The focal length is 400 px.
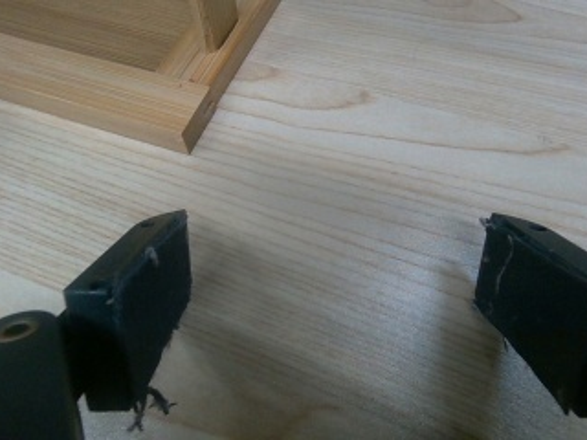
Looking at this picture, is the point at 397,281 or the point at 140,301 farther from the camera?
the point at 397,281

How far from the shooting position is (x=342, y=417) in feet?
0.296

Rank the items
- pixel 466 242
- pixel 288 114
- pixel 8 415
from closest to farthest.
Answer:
pixel 8 415 → pixel 466 242 → pixel 288 114

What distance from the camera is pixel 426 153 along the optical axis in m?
0.125

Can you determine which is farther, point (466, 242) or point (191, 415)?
point (466, 242)

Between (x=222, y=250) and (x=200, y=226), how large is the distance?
0.010 meters

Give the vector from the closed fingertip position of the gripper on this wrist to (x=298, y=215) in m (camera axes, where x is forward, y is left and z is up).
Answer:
(0.003, 0.008, 0.008)

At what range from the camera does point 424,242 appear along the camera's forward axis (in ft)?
0.363

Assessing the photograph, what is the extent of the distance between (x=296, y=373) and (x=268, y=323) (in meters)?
0.014

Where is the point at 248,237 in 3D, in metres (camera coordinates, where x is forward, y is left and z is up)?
(0.112, 0.013, -0.005)

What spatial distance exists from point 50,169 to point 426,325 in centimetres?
11.9

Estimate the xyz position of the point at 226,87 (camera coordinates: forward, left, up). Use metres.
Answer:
(0.137, 0.023, 0.046)

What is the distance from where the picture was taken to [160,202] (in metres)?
0.117

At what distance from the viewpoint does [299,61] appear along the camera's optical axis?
14.5cm

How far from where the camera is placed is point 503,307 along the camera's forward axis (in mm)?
83

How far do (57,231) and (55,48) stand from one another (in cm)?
6.6

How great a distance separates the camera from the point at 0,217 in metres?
0.115

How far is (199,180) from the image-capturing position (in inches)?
4.75

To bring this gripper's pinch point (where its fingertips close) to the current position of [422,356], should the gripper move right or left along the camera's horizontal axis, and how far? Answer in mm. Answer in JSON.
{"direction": "right", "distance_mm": 22}

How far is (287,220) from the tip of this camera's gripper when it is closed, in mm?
13

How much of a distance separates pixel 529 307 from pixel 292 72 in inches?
4.19

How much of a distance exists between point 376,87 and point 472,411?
103 mm

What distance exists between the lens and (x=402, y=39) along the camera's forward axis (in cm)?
15.0

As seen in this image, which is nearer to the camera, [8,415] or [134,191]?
[8,415]

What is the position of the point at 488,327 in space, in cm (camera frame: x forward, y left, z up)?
(10.0, -4.9, -2.7)

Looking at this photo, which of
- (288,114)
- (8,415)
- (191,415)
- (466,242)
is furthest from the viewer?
(288,114)

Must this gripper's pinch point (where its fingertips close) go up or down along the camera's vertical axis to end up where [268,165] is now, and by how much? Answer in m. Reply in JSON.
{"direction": "up", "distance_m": 0.023}
